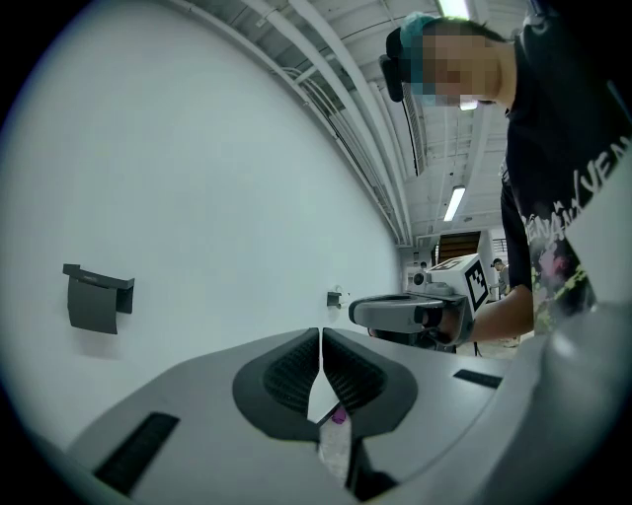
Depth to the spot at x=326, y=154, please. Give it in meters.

about 1.183 meters

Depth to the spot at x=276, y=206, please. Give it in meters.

about 0.697 meters

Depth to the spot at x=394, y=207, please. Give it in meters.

about 2.328 meters

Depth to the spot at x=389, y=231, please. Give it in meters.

about 3.273 meters

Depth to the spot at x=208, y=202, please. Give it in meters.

about 0.435 meters

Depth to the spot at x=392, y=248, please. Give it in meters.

about 3.410 meters

